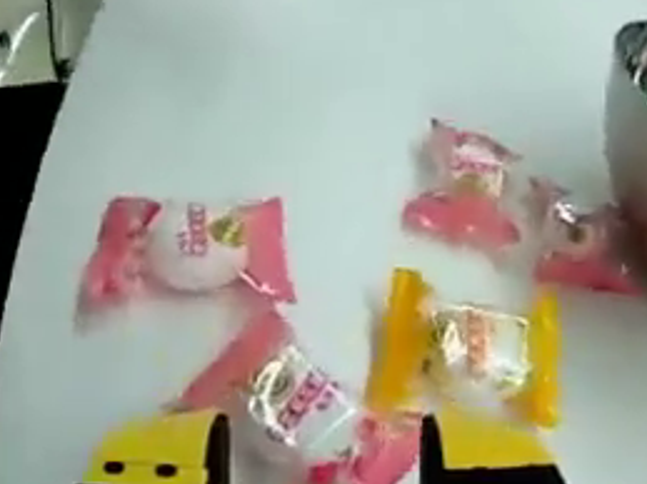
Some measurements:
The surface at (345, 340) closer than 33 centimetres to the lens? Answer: yes
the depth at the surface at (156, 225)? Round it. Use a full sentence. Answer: The distance between the lens and the surface at (156, 225) is 19 centimetres.
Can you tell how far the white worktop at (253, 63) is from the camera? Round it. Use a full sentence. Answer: The distance between the lens and the white worktop at (253, 63) is 30 centimetres.
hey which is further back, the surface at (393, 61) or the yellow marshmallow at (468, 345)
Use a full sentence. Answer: Of the surface at (393, 61) and the yellow marshmallow at (468, 345), the more remote from the camera is the surface at (393, 61).
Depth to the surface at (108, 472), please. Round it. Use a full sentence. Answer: The range from the camera to the surface at (108, 472) is 8 centimetres.
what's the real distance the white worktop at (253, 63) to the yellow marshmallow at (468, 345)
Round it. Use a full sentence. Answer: The distance of the white worktop at (253, 63) from the yellow marshmallow at (468, 345) is about 21 centimetres.
